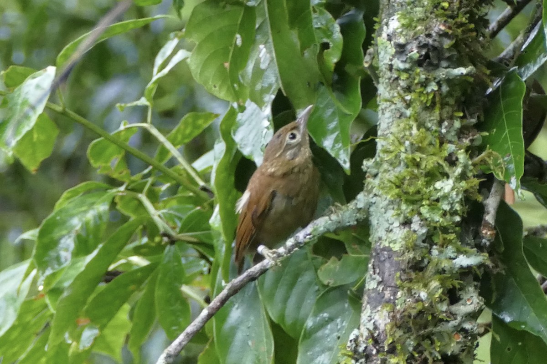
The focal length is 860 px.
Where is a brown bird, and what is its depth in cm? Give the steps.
Position in the image: (279, 190)
Opposite edges: (239, 272), (312, 105)
Apparent size = sqrt((312 - 239)^2 + (272 - 105)^2) = 182 px
True size: about 17.8 cm
Distance = focal length * true size / apparent size = 860 * 17.8 / 182 = 84.1 cm
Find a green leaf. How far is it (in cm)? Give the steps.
Position in the image: (224, 190)
Opposite edges: (222, 275), (230, 107)
Apparent size = sqrt((230 - 222)^2 + (275 - 107)^2) = 168 px
True size: about 13.3 cm
Distance = focal length * true size / apparent size = 860 * 13.3 / 168 = 68.1 cm
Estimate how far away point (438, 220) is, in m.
0.590
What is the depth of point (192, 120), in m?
0.844
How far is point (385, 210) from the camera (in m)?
0.609
